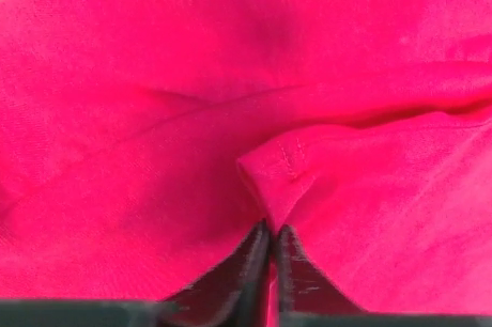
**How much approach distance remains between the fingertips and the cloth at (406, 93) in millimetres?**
38 mm

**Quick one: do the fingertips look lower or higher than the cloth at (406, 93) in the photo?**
lower

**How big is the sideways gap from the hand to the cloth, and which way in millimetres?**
right 47 mm

